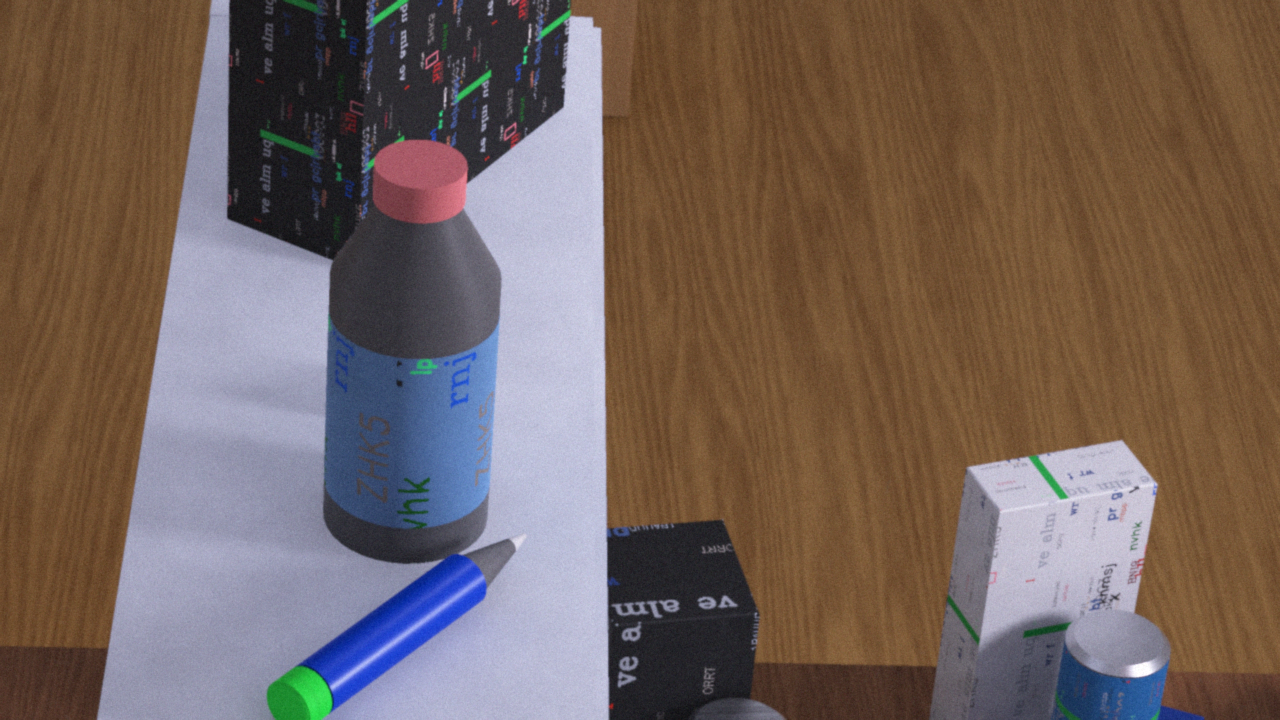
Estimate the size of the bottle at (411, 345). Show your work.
Real size ≈ 14.7 cm
Opposite edges: (401, 563), (422, 140)
Apparent size = √((422 - 401)² + (563 - 140)²) = 424 px
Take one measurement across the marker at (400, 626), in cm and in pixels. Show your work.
Real size ≈ 1.8 cm
Opposite edges: (383, 603), (416, 648)
Apparent size = √((416 - 383)² + (648 - 603)²) = 56 px
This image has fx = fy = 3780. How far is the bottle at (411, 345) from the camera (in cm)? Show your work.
Depth = focal length × real size / apparent size = 3780 × 14.7 / 424 = 131.1 cm
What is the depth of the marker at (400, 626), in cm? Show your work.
Depth = focal length × real size / apparent size = 3780 × 1.8 / 56 = 121.5 cm
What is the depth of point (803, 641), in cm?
330.1
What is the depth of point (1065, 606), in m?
1.935
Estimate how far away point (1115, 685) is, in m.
1.877
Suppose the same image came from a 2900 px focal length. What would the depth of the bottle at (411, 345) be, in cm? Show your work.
Depth = focal length × real size / apparent size = 2900 × 14.7 / 424 = 100.5 cm
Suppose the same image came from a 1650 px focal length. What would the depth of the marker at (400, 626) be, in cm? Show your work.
Depth = focal length × real size / apparent size = 1650 × 1.8 / 56 = 53.0 cm
